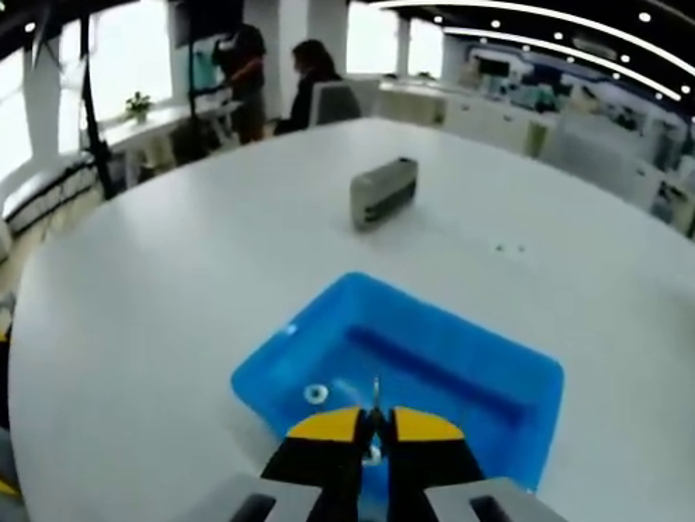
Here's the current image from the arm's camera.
### What distance separates the spot at pixel x=473, y=108 from the container near x=468, y=375? Roughly is fine. Answer in a sentence.
The distance of the spot at pixel x=473, y=108 from the container near x=468, y=375 is about 101 inches.

### Which one is less deep in the scene, the spot at pixel x=473, y=155 or the container near x=468, y=375? Answer in a sentence.
Of the spot at pixel x=473, y=155 and the container near x=468, y=375, the lower depth value goes to the container near x=468, y=375.

### The spot at pixel x=395, y=45 — depth? Roughly is fine. Answer in a sentence.
In this image, the depth of the spot at pixel x=395, y=45 is roughly 183 inches.

### How much further away from here is the spot at pixel x=153, y=229 than the spot at pixel x=120, y=329? Roughly is fine. Answer in a sentence.
The distance from the camera to the spot at pixel x=153, y=229 exceeds that to the spot at pixel x=120, y=329 by 6 inches.

### What distance is the spot at pixel x=473, y=108 from the camera at? Roughly is fine. Answer in a sentence.
The photo places the spot at pixel x=473, y=108 at a depth of 83 inches.

### Distance, the spot at pixel x=538, y=348 to the spot at pixel x=186, y=347? Roughly is fine. Answer in a sentence.
Going straight from the spot at pixel x=538, y=348 to the spot at pixel x=186, y=347 covers 12 inches.

### Report the depth value at the spot at pixel x=538, y=348. Roughly is fine. Answer in a sentence.
Measured from the camera, the spot at pixel x=538, y=348 is 8 inches away.

